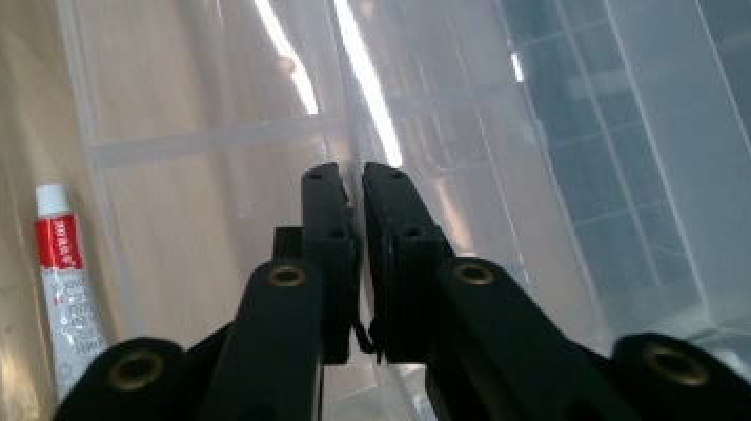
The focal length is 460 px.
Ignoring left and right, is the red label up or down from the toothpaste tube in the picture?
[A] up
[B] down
[A]

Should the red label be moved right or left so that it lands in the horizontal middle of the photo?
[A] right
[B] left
[A]

